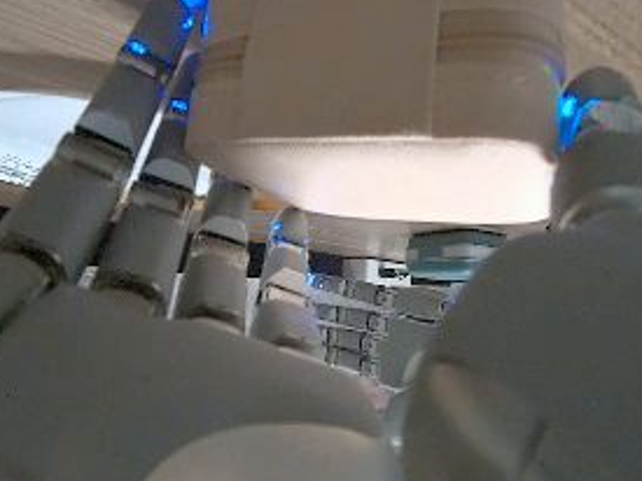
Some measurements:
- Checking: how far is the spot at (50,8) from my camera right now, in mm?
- 165 millimetres or so.
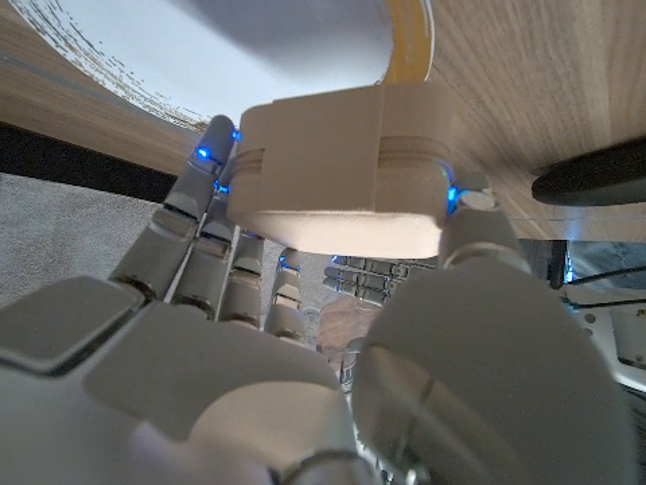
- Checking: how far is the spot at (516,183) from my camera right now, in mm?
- 408 millimetres or so.
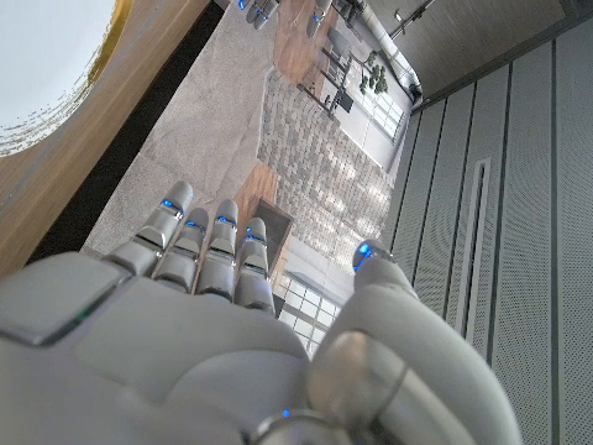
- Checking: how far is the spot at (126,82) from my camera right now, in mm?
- 488 millimetres or so.
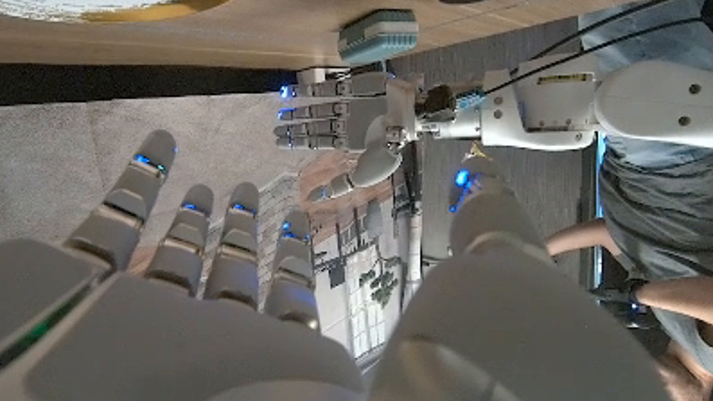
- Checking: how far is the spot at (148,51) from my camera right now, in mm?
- 601 millimetres or so.
